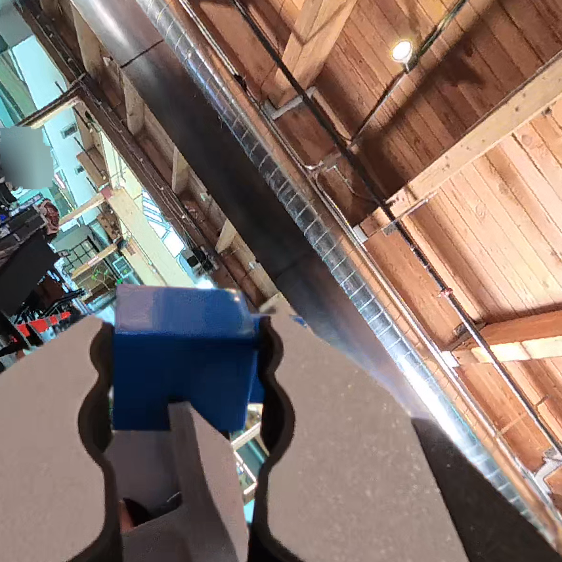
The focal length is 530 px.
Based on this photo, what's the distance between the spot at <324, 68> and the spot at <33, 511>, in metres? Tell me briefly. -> Estimated: 4.62 meters.
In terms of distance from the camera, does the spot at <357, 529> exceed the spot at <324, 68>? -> no
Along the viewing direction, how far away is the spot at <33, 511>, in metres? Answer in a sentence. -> It's roughly 0.07 meters from the lens.
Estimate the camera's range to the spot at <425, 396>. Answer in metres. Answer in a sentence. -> The spot at <425, 396> sits about 4.17 meters away.
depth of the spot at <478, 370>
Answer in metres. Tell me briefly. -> 4.61 meters.
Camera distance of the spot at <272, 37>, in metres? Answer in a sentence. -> The camera is 4.66 meters from the spot at <272, 37>.
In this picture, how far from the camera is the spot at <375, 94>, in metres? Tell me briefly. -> Around 4.12 meters.
